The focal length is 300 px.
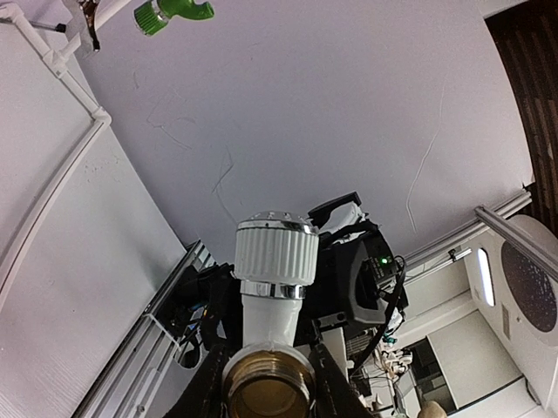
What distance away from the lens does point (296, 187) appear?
70.2 cm

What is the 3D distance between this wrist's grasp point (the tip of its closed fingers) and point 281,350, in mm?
13

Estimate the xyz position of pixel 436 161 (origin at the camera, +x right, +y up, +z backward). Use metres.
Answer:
(0.397, 0.102, -0.636)

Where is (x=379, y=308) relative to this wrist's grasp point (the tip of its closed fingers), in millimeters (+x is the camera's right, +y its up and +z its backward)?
(82, -28, -112)

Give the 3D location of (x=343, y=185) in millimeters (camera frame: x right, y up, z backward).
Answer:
(169, 43, -684)

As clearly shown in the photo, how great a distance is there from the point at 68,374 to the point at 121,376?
92mm

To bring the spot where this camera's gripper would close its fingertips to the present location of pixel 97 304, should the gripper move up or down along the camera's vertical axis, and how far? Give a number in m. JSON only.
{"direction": "down", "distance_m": 0.115}

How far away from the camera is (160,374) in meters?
0.444

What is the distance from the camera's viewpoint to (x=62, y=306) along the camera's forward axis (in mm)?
351

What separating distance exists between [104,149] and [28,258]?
346 millimetres

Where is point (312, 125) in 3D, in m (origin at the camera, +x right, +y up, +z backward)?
(0.093, 0.176, -0.650)

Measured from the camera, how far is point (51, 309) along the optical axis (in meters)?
0.330

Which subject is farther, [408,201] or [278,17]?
[408,201]

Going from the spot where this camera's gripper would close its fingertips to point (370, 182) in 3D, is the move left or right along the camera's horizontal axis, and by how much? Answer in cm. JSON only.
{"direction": "right", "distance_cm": 23.5}

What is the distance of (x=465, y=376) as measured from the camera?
3625 millimetres

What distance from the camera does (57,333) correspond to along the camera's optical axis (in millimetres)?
319

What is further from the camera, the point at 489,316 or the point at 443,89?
the point at 489,316

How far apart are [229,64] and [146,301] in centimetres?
54.2

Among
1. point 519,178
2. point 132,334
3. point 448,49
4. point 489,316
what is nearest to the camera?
point 132,334

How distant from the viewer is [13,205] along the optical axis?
0.336m

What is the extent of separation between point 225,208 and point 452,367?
5.287 meters

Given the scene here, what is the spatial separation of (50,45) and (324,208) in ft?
2.497

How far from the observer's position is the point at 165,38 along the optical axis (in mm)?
616

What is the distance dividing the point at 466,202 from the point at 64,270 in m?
0.887

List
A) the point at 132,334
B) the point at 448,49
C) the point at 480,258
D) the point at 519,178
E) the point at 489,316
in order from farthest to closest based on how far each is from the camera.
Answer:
1. the point at 489,316
2. the point at 480,258
3. the point at 519,178
4. the point at 448,49
5. the point at 132,334

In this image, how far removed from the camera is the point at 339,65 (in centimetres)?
59.6
